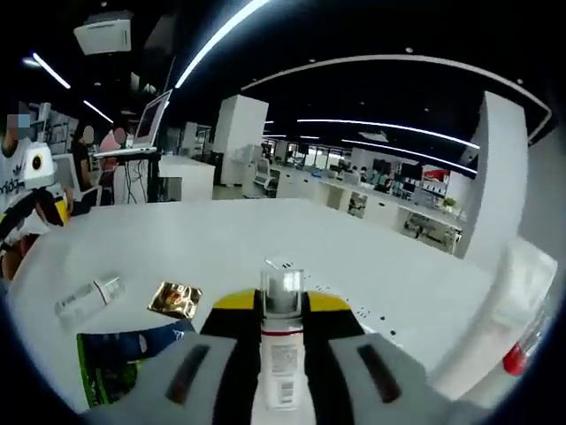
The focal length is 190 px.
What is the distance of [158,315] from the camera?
16.6cm

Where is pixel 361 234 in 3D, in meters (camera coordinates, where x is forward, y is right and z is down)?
(0.603, 0.276, 0.079)

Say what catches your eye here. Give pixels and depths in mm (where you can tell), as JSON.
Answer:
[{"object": "slim white bottle", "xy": [281, 372]}, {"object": "small clear-capped tube", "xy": [87, 297]}, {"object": "smooth white desk", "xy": [265, 239], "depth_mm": 453}, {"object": "shiny gold sachet", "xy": [174, 298], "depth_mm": 203}]

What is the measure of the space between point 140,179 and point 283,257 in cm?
180.0

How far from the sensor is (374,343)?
0.05 metres

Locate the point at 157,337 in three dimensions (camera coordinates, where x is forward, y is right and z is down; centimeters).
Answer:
(13.2, -13.3, 13.6)

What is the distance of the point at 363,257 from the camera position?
42.9 centimetres

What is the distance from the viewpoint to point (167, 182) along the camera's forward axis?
2185mm

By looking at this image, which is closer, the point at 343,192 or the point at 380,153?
the point at 343,192

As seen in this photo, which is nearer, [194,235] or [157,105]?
[194,235]

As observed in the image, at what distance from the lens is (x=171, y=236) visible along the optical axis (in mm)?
367

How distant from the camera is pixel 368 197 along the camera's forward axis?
6.780 feet

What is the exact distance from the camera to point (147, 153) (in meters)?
0.60

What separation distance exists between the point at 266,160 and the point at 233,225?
3.04 meters

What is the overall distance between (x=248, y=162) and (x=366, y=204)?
2746 millimetres

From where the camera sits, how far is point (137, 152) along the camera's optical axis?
1.683 ft

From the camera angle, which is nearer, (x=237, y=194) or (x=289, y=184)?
(x=289, y=184)

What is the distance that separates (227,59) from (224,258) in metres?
3.81
